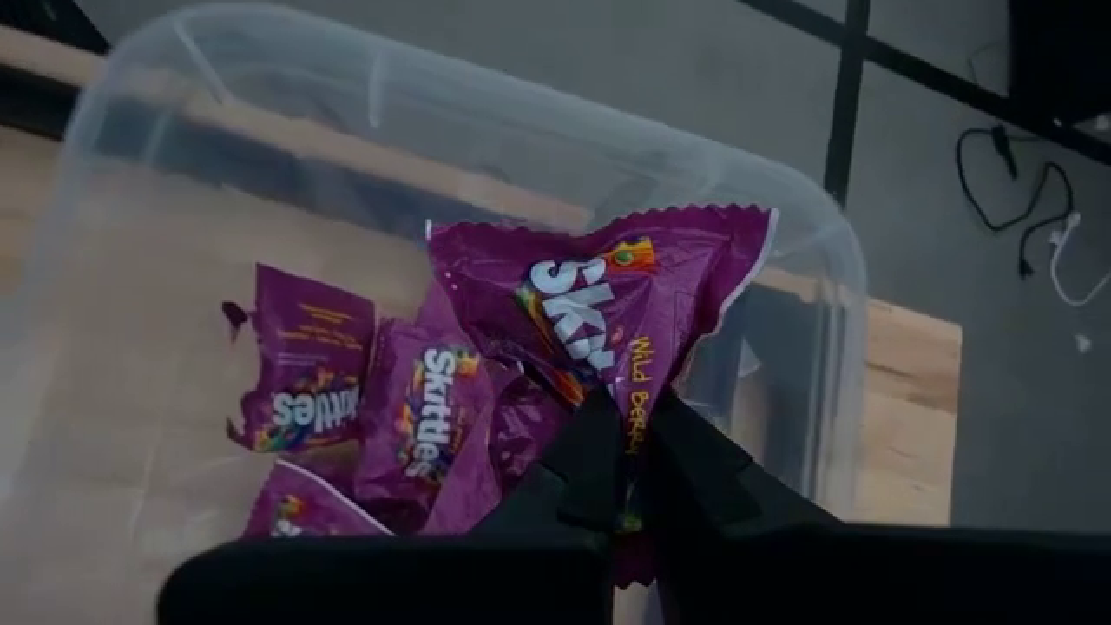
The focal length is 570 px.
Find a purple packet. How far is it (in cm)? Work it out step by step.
Location: (309, 320)
Opposite edges: (288, 449), (319, 284)
Span in pixels = √((319 - 288)² + (449 - 284)²) = 168 px
Actual span ≈ 6.1 cm
Depth = focal length · actual span / span in pixels = 570 · 6.1 / 168 = 20.7 cm
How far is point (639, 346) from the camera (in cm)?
9.8
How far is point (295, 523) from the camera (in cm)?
22.2
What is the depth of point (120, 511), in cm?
22.6
